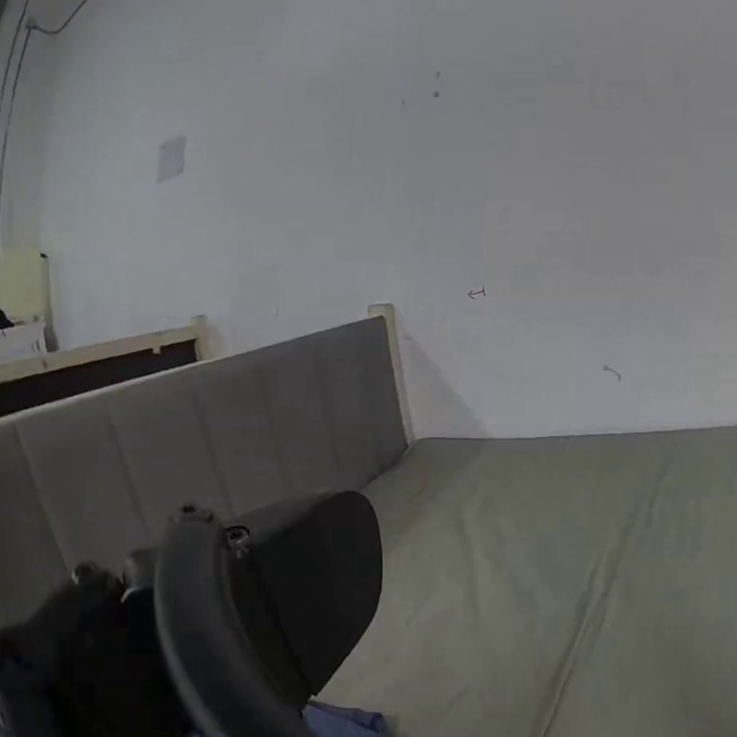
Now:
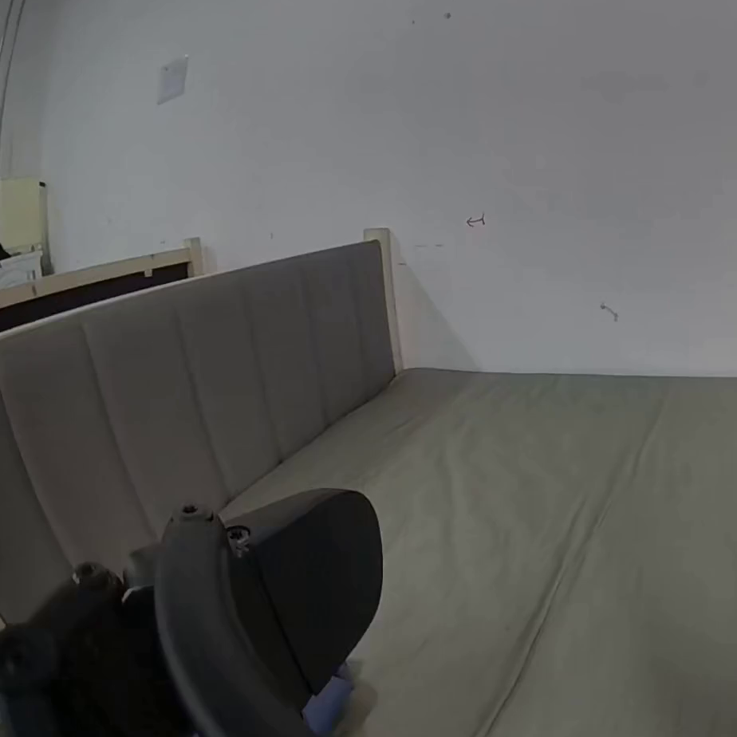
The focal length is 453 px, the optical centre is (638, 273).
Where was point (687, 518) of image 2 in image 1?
[702, 564]
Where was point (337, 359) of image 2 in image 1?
[351, 432]
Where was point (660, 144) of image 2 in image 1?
[648, 206]
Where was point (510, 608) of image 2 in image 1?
[538, 660]
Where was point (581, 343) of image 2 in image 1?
[587, 403]
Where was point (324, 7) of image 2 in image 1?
[315, 87]
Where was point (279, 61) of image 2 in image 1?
[275, 141]
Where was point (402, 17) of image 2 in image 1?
[392, 96]
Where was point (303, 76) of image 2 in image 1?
[299, 156]
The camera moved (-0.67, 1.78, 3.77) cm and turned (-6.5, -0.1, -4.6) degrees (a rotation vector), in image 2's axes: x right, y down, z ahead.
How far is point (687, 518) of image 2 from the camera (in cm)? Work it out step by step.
Same point in image 1: (702, 564)
Lens distortion: too large to triangulate
Depth by eye: about 58.0 cm
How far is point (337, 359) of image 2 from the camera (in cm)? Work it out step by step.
Same point in image 1: (351, 432)
Lens distortion: too large to triangulate
Depth by eye: about 83.3 cm
